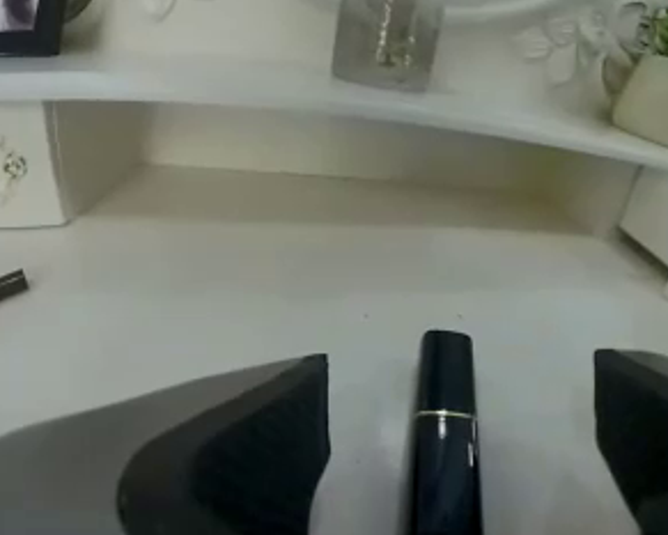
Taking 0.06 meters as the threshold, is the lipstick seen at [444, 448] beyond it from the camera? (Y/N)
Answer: Y
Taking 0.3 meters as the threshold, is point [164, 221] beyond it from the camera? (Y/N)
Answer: N
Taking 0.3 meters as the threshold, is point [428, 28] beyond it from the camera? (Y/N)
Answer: N
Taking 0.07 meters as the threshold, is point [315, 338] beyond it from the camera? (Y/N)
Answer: Y
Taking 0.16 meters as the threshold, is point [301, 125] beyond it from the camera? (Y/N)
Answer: Y
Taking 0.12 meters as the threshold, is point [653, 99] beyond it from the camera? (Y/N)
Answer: Y
